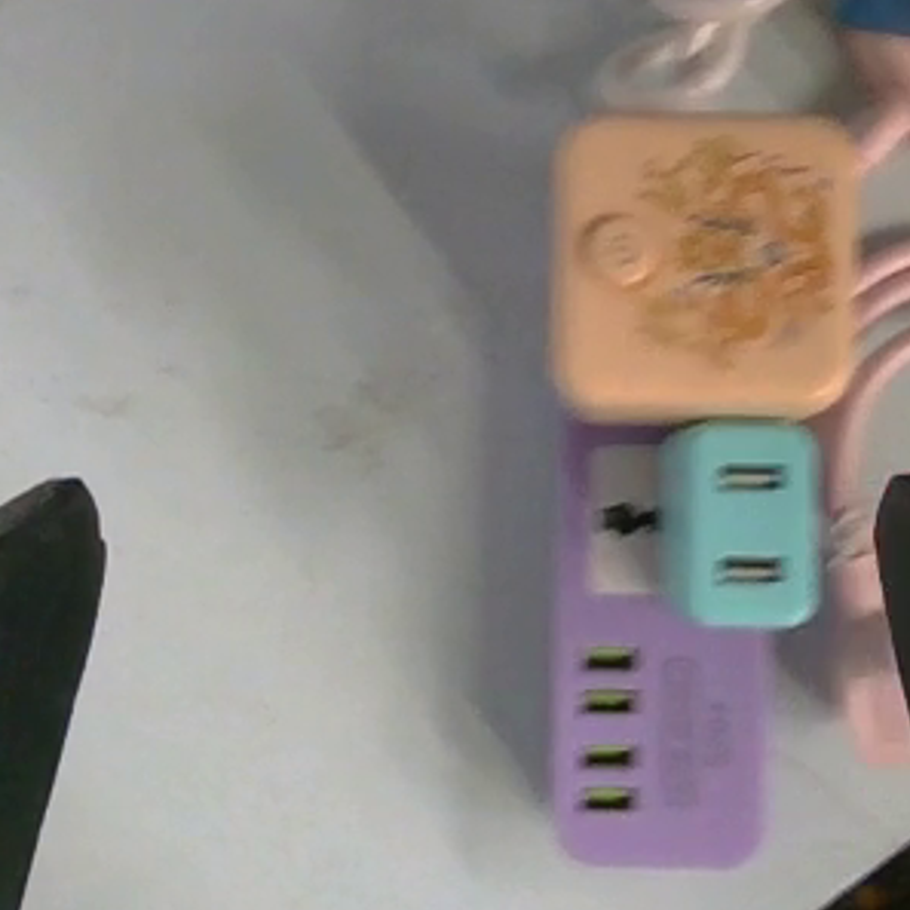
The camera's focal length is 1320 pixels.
Would a person facing the camera need to reach to their right to get the teal adapter?
No
If the camera panned left, would the purple power strip's distance from the centre of the view grow?
Yes
If the photo were a map with north at the top, would the teal adapter be south of the purple power strip?
No
